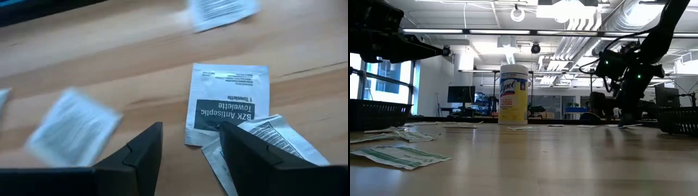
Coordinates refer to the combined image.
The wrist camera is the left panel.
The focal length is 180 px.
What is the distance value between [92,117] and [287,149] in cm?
12.6

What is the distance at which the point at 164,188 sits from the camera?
0.10m

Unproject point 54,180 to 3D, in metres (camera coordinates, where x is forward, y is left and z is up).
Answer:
(0.035, 0.025, -0.017)

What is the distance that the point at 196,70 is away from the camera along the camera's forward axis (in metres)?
0.12

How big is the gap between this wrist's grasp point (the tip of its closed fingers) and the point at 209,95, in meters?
0.02

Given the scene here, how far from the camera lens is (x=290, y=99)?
10.5 centimetres

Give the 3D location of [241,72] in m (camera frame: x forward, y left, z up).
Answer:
(0.117, -0.044, 0.017)

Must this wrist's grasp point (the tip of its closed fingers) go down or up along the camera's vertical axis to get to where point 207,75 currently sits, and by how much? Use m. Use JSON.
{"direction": "up", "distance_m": 0.034}

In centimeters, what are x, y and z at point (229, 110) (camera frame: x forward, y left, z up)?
(10.9, -3.3, -0.8)

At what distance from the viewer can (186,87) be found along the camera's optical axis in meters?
0.12

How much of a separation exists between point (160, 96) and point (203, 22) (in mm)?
67

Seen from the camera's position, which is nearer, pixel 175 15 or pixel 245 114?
pixel 245 114

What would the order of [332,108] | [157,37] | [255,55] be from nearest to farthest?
[332,108], [255,55], [157,37]

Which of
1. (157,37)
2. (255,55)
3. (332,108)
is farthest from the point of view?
(157,37)

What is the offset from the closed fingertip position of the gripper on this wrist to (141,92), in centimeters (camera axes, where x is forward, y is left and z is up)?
(1.7, 3.5, 2.3)

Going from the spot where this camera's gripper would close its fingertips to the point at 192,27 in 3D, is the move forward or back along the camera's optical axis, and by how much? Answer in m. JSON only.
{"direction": "forward", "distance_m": 0.029}

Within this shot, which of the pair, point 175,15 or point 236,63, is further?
point 175,15

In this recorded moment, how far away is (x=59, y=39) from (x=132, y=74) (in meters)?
0.09

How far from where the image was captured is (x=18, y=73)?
156mm

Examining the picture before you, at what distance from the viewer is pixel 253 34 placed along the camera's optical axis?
0.13 metres

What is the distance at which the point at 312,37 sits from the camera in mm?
117

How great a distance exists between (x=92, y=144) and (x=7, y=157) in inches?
2.72

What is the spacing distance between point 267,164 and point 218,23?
0.360 ft

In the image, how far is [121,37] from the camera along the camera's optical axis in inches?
5.85

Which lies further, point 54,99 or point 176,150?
point 54,99

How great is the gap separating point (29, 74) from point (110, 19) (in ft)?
0.28

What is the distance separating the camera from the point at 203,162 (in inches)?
4.05
